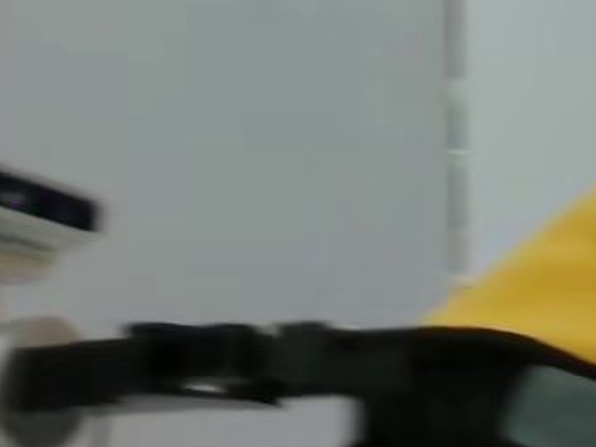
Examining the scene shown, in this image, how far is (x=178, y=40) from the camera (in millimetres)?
840

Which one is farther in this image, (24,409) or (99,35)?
(99,35)

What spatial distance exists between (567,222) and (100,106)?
417 mm

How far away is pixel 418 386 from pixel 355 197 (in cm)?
44.3

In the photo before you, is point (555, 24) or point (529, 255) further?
point (555, 24)

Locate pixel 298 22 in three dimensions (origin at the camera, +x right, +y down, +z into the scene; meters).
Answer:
(0.000, -0.160, 0.868)

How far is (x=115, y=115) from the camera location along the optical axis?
2.728ft

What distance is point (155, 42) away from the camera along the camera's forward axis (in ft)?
2.736

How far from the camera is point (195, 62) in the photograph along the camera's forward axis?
2.774ft

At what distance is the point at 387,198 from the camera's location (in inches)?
35.93

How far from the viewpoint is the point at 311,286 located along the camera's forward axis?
900 mm

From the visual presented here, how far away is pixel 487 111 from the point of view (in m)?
0.899

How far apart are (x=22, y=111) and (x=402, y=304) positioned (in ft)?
1.129

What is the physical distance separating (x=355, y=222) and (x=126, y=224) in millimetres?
187

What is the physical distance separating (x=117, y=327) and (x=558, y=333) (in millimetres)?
448

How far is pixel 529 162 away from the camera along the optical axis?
85.5 cm

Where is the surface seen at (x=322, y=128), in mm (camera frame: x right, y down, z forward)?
(20, -77, 886)

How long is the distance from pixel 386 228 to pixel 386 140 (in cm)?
7.3

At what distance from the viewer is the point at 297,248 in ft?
2.926

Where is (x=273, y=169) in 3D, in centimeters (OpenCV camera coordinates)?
(-2.0, -4.3, 87.7)

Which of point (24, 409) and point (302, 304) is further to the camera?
point (302, 304)
